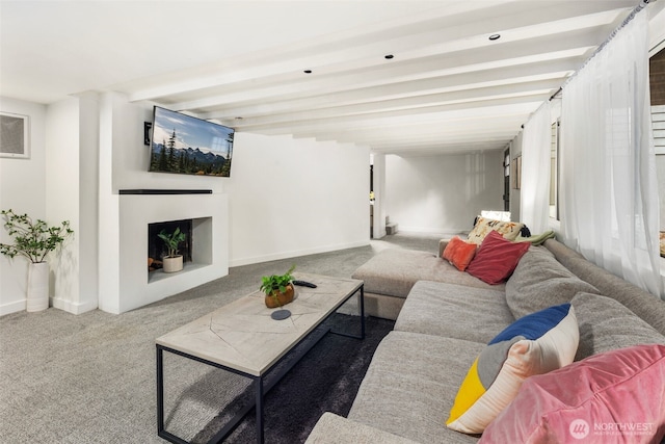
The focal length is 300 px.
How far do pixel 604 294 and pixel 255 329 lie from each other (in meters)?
1.78

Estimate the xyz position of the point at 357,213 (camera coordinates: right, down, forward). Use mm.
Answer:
(546, -178, 6520)

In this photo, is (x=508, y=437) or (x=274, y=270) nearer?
(x=508, y=437)

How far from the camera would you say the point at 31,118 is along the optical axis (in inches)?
120

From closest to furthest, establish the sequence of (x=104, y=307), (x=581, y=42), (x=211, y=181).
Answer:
(x=581, y=42)
(x=104, y=307)
(x=211, y=181)

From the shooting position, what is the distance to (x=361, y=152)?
21.3 feet

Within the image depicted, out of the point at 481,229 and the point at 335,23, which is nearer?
the point at 335,23

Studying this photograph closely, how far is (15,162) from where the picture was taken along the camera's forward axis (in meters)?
2.95

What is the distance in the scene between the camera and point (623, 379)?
2.10ft

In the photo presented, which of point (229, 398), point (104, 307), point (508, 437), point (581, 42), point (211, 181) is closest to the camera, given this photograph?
point (508, 437)

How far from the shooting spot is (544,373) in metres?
0.80

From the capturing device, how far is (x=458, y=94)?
3.15 meters

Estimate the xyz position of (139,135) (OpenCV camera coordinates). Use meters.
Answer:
(-2.06, -0.92, 3.25)

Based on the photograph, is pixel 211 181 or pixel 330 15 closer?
pixel 330 15

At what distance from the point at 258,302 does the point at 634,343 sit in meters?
1.80

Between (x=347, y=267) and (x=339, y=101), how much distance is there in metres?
2.53

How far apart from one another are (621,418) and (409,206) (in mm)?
8578

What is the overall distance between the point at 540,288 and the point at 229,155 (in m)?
3.75

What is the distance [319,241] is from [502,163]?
5135 mm

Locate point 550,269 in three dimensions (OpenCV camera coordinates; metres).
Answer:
(1.31, 0.29, 1.83)

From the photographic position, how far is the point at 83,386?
1855mm

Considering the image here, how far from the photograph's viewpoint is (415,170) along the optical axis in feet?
28.9

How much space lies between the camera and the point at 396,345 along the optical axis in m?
1.51
